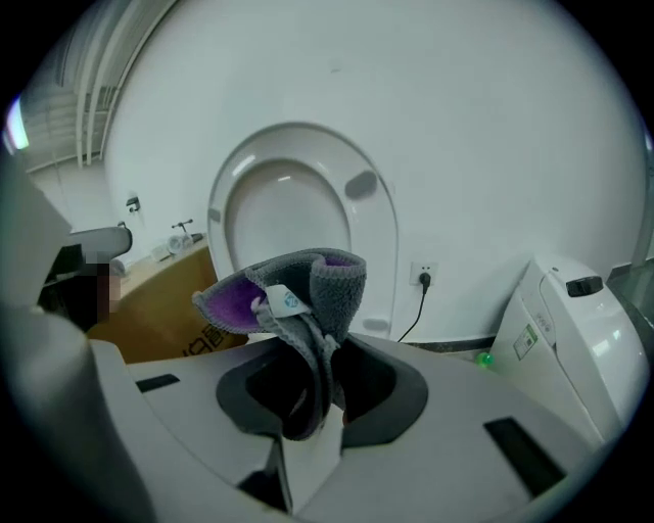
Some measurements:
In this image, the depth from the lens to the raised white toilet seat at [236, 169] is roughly 21.2 centimeters.
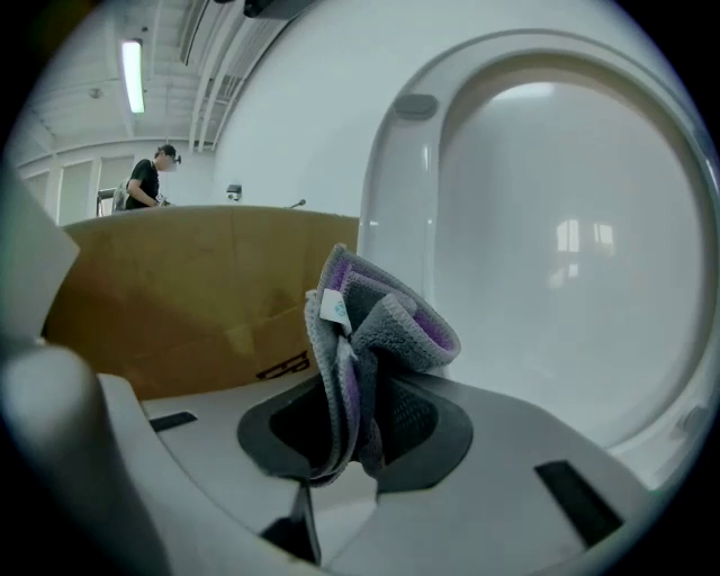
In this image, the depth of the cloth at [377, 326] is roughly 8.4 centimeters.
